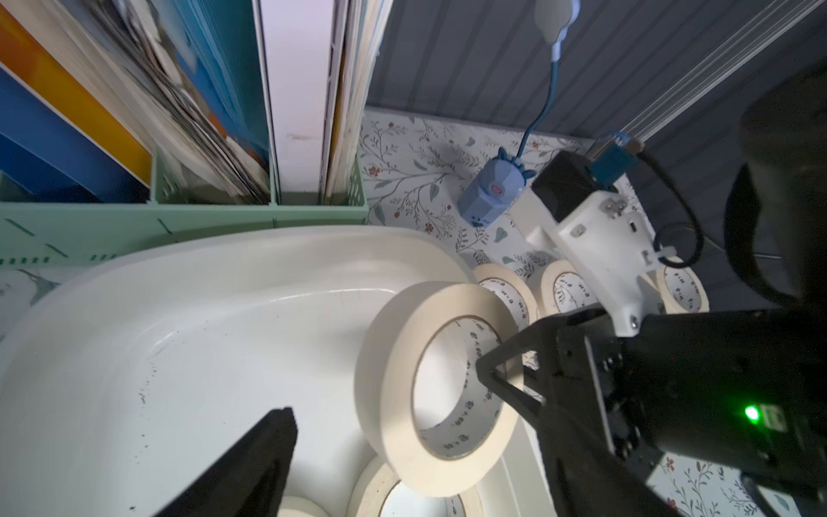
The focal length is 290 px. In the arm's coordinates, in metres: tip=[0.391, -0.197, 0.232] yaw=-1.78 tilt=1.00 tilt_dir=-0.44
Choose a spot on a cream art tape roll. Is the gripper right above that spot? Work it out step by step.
Cream art tape roll: pixel (440, 458)
Spot straight below the gripper: (370, 422)
Offset right in the picture ≈ 0.045 m
Offset up in the picture ≈ -0.018 m
Picture right, in the arm's axes = (cos(yaw), sin(yaw)) = (cos(-1.78), sin(-1.78)) = (-0.208, -0.978)
Picture up, in the arm's axes = (-sin(yaw), cos(yaw)) = (0.978, -0.208)
Move = offset right × picture right + offset up × picture up = 0.045 × (-0.208, -0.978) + (-0.018) × (0.978, -0.208) = (-0.027, -0.040) m
New position = tip + move = (0.391, -0.197) + (-0.027, -0.040) = (0.364, -0.237) m
Distance to move = √((-0.027)² + (-0.040)²) = 0.048 m
Lined up (within 0.02 m)? 0.048 ≥ 0.02, so no
